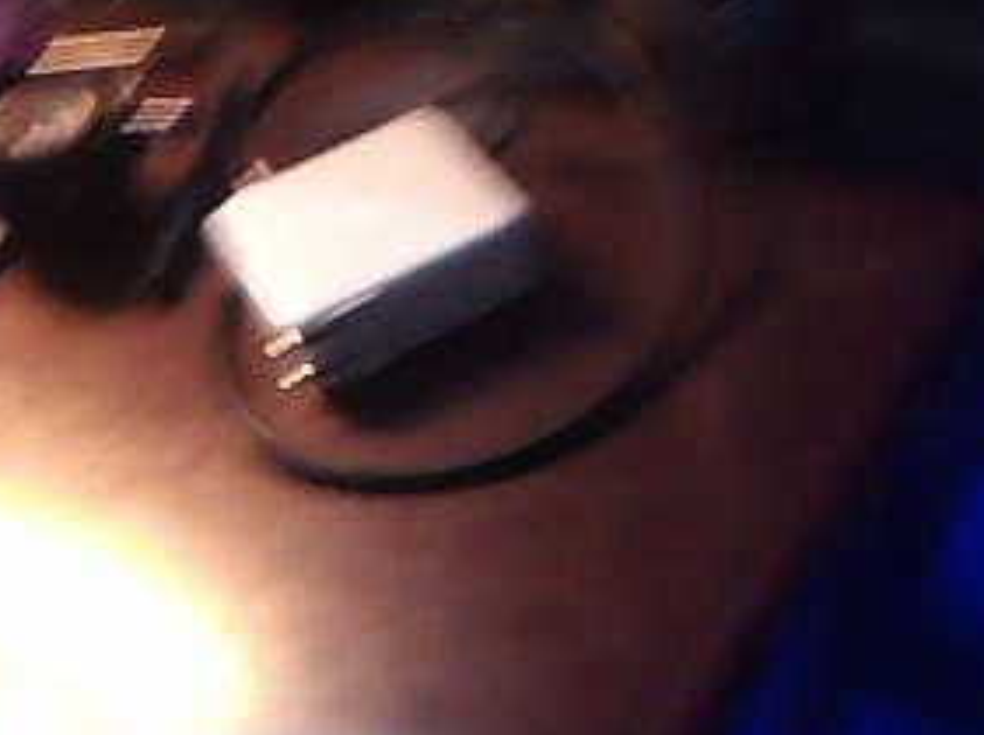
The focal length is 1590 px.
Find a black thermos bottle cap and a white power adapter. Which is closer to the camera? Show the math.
Black thermos bottle cap: pixel (75, 176), depth ≈ 54.1 cm
White power adapter: pixel (362, 246), depth ≈ 46.1 cm
Comparison: 46.1 < 54.1
Closer: white power adapter
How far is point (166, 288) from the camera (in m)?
0.523
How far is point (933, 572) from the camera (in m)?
0.412
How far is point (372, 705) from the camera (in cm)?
36.0
